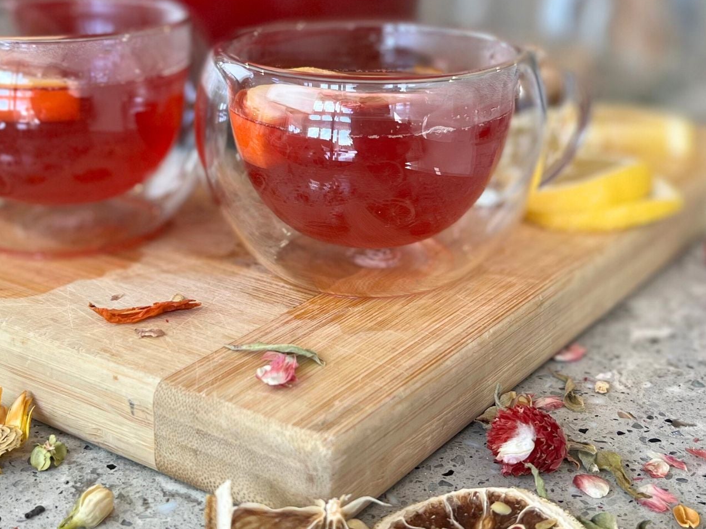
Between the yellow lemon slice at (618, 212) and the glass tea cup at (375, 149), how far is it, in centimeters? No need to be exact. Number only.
14

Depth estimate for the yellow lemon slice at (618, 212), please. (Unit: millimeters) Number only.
654

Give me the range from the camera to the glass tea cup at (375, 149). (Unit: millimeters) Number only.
564

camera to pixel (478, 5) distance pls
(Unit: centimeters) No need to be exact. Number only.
93

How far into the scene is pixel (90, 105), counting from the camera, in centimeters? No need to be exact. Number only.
61

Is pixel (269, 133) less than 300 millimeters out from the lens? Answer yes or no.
no

